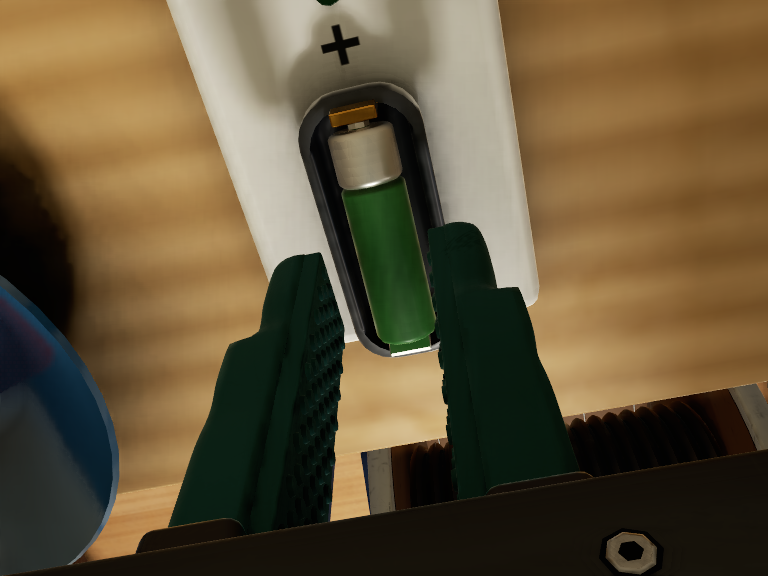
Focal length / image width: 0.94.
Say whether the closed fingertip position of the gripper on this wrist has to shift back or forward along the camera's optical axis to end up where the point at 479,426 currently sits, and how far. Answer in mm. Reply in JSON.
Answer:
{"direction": "back", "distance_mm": 61}

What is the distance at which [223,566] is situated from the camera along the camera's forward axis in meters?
0.065

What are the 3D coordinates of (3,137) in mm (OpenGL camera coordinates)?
(-101, 40, -192)

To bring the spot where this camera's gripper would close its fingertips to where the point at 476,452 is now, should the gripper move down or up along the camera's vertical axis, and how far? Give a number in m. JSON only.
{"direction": "down", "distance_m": 0.022}

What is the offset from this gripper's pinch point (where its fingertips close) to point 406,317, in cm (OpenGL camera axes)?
(0.5, -0.8, -1.0)

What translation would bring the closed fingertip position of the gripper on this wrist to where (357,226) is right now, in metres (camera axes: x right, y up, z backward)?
(-0.006, 0.012, -0.006)

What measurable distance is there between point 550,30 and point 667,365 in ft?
0.371

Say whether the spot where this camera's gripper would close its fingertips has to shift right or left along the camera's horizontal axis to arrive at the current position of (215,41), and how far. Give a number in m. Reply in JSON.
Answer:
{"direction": "left", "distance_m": 0.037}

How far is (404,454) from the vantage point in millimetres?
939

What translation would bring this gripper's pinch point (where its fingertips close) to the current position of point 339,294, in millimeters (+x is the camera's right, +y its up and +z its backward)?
(-12, -3, -37)

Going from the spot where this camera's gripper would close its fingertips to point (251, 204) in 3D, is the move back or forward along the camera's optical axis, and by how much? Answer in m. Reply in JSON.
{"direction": "forward", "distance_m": 0.024}

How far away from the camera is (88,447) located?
211 millimetres

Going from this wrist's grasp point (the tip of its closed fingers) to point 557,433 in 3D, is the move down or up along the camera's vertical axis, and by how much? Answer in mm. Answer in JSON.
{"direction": "down", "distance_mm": 19}

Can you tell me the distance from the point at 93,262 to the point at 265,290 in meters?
0.050

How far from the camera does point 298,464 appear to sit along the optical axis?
0.329 feet

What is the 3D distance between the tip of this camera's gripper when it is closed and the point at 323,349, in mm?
26

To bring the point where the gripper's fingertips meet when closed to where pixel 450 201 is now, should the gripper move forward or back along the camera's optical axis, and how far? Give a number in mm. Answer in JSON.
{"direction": "forward", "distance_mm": 24}

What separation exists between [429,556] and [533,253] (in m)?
0.135

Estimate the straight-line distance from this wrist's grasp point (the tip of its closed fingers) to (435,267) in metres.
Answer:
0.023

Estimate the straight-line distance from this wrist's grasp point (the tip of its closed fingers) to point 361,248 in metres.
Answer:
0.011
